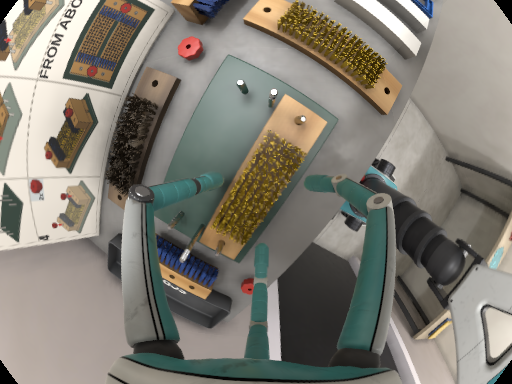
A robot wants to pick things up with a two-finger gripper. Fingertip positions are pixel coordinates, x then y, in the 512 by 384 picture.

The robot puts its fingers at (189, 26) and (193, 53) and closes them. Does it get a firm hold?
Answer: No

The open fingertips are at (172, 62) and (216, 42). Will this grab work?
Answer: Yes

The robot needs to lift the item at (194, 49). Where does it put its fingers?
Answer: [[178, 65], [209, 37]]

